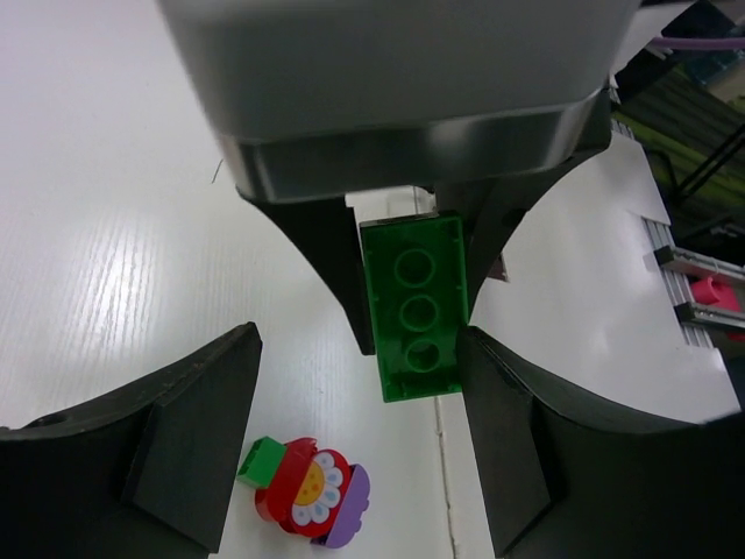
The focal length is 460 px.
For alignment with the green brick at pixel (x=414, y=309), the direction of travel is right.
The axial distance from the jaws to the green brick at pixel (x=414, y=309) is 1 cm.
